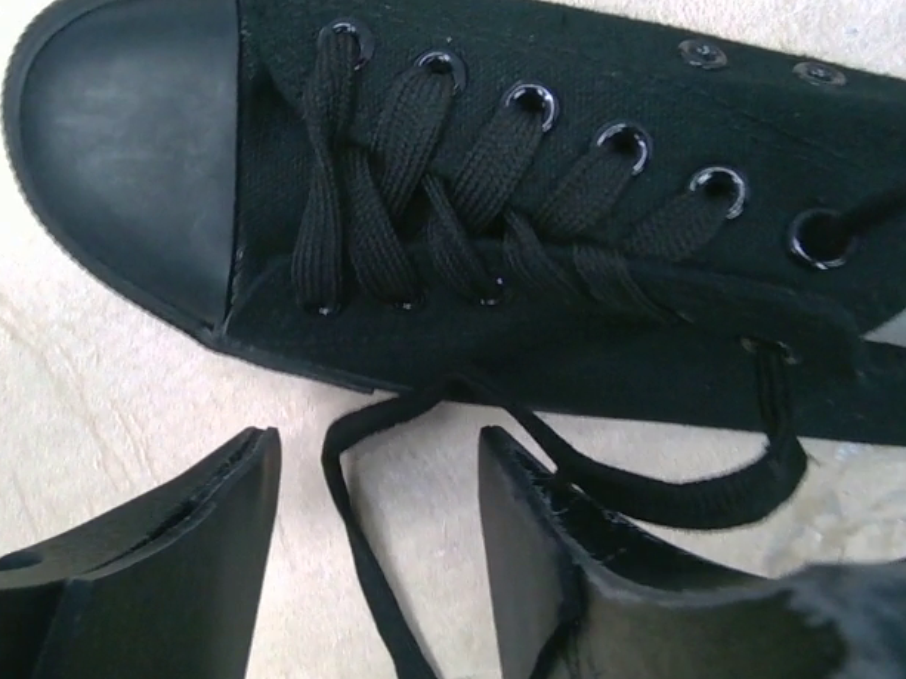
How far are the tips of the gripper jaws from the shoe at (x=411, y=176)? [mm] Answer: The gap is 66 mm.
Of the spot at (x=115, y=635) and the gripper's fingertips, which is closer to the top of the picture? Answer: The gripper's fingertips are nearer the top of the picture than the spot at (x=115, y=635).
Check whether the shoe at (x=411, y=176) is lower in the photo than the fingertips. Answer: No.
